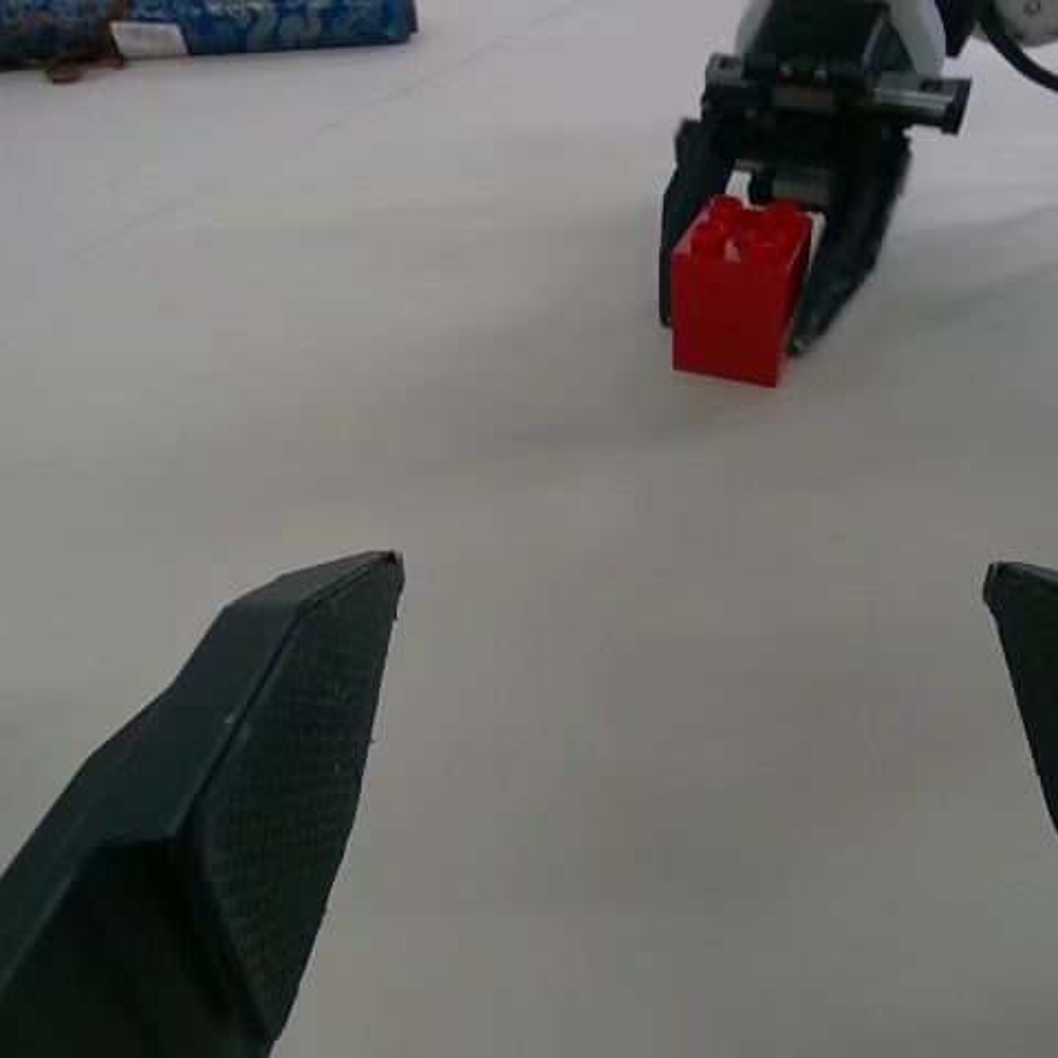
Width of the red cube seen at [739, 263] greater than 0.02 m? yes
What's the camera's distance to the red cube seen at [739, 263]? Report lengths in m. 0.239 m from the camera.
